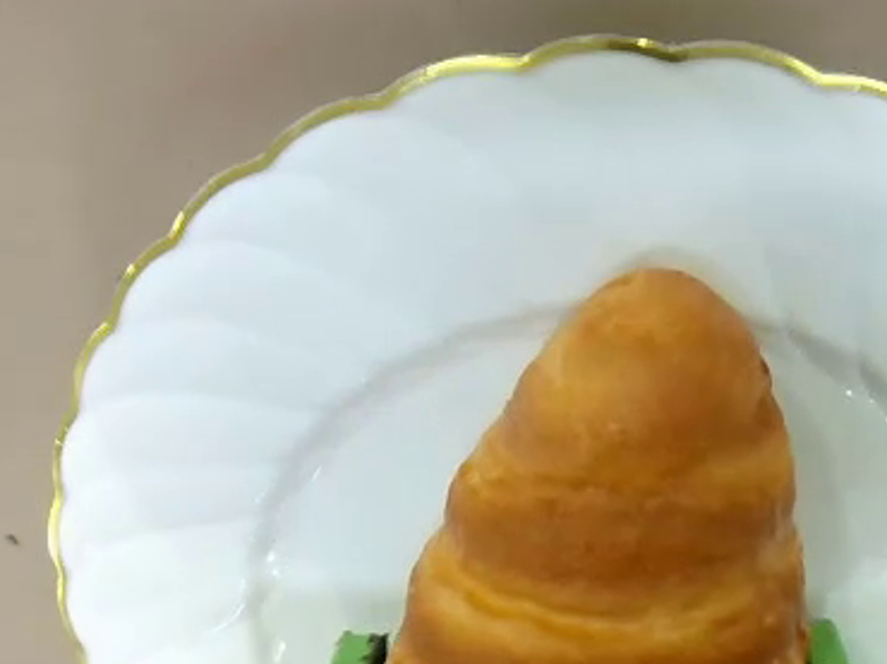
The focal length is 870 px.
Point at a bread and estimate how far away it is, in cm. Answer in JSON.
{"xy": [610, 586], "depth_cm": 11.1}
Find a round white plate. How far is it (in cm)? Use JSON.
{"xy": [267, 370], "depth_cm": 13.3}
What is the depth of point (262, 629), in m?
0.158
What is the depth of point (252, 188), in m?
0.117
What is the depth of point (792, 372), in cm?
12.8
